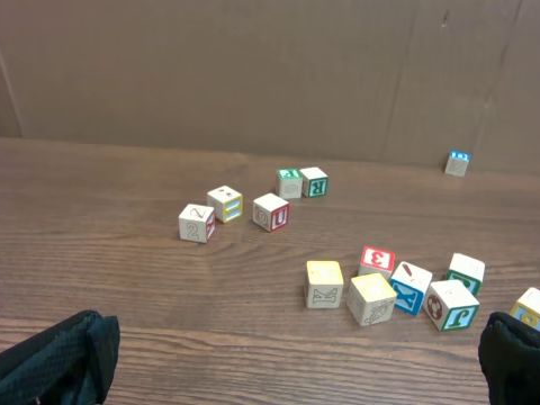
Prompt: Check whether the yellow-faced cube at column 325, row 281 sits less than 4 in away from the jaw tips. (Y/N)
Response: N.

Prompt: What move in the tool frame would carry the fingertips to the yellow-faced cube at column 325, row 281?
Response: 1.4 in to the right, 5.0 in down and 7.2 in forward.

